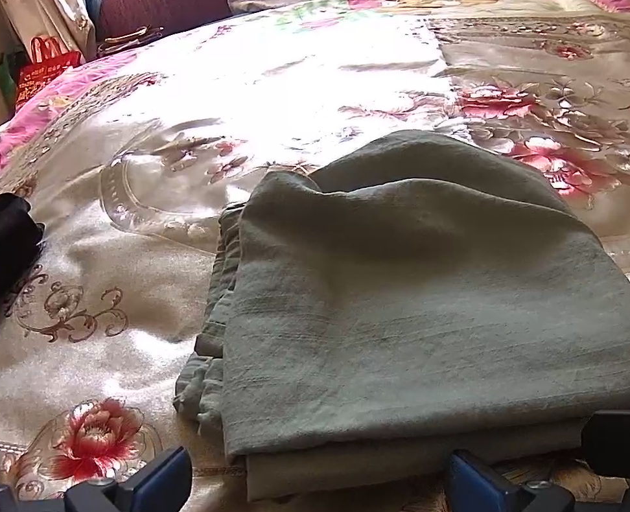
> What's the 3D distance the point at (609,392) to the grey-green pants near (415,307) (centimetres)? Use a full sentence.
The direct distance between the point at (609,392) and the grey-green pants near (415,307) works out to 9 centimetres.
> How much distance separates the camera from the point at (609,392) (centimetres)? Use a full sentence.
The point at (609,392) sits 14 centimetres from the camera.
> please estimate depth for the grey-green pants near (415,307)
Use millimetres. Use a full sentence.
From the viewpoint of this photo, the grey-green pants near (415,307) is 194 millimetres away.
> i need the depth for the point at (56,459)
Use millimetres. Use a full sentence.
From the lens, the point at (56,459) is about 194 millimetres away.
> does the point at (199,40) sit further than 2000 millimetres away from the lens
no
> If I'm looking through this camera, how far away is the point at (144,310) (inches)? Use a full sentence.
From the lens, the point at (144,310) is about 11 inches away.
